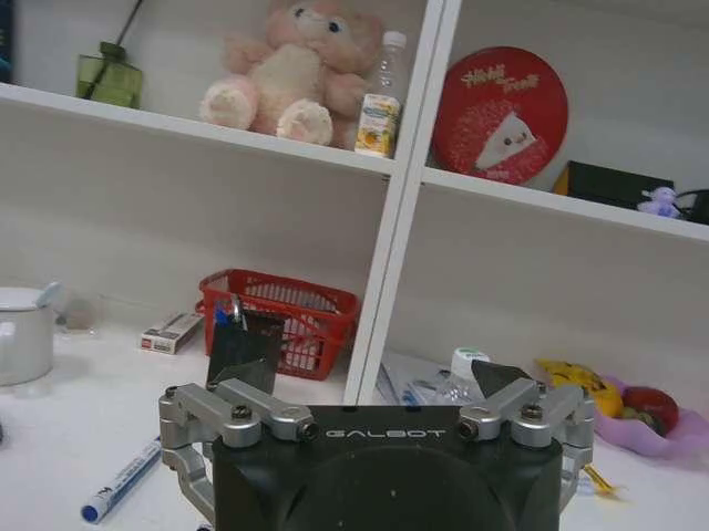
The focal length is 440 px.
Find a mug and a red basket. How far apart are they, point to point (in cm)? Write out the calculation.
Mug: pixel (26, 323), depth ≈ 48.2 cm
Red basket: pixel (318, 314), depth ≈ 61.8 cm
Offset across the image ≈ 31.8 cm
Depth offset = 61.8 − 48.2 = 13.6 cm
Distance = √(offset across the image² + depth offset²) = √(31.8² + 13.6²) = 34.6 cm
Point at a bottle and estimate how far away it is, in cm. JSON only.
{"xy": [382, 105], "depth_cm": 53.7}
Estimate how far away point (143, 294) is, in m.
0.812
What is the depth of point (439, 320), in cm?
79.1
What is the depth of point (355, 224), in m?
0.769
